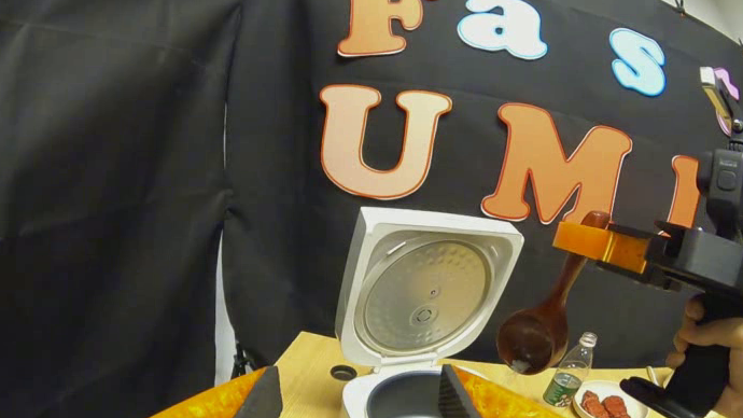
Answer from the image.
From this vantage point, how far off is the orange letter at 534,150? roughly 71.0 centimetres
